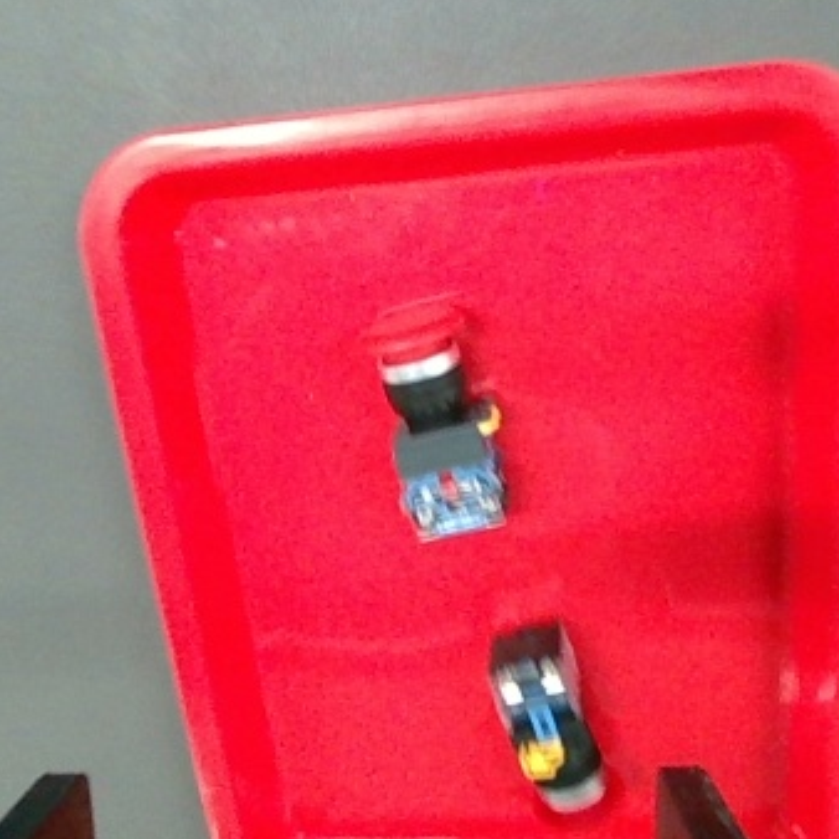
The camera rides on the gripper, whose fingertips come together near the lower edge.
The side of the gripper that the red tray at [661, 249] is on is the right.
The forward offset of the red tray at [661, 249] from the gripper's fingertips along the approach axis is 0.17 m.
